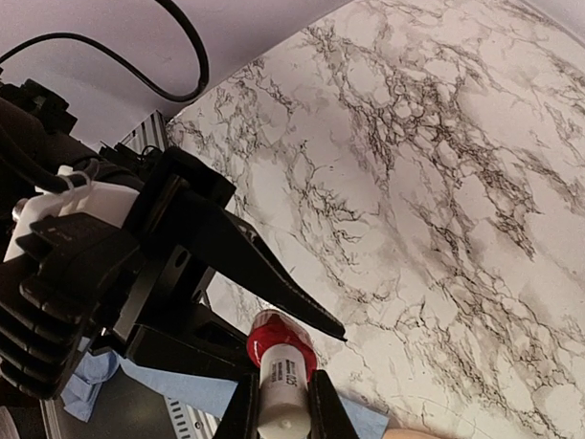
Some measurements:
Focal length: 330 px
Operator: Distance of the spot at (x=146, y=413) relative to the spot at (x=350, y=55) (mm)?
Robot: They're about 661 mm apart.
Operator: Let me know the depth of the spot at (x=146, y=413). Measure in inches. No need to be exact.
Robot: 17 in.
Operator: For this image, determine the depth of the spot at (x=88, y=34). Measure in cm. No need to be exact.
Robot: Somewhere near 45 cm.
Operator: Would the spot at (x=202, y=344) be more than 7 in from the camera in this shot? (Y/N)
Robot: N
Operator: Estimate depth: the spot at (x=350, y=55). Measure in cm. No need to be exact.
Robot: Roughly 50 cm from the viewpoint.
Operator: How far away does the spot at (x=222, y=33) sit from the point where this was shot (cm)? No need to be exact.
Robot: The spot at (x=222, y=33) sits about 56 cm away.
